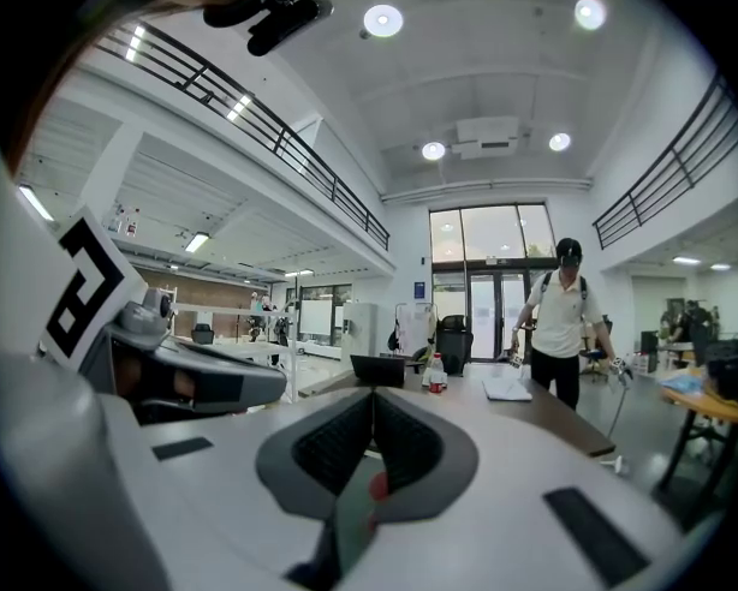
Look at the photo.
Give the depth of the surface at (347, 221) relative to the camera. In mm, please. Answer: 2757
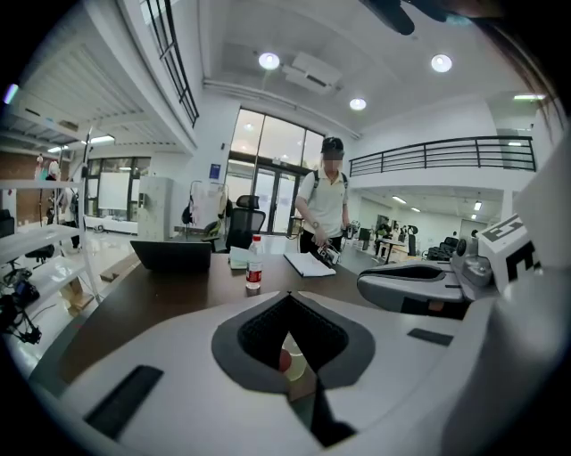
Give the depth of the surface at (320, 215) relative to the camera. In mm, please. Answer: 1058
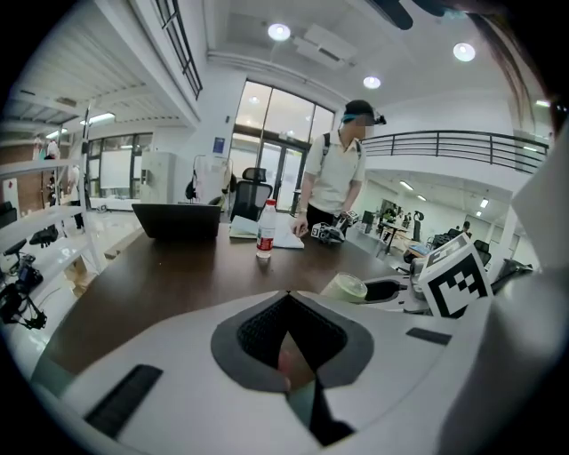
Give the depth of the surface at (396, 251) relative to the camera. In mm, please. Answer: 3474
